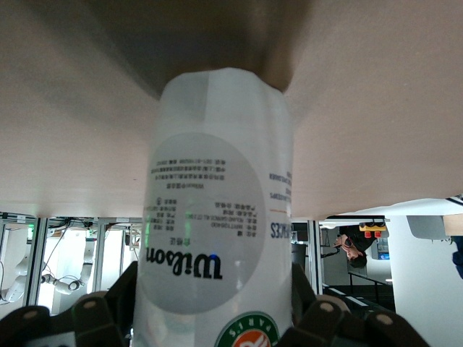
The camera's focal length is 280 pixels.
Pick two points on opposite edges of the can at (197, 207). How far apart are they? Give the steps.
Actual span ~ 6.6 cm
Endpoints: (144, 207), (290, 208)
Span in the image = sqrt((290 - 144)**2 + (208 - 207)**2) = 146 px
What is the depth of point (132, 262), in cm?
14.9
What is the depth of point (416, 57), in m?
0.110
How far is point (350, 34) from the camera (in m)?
0.098
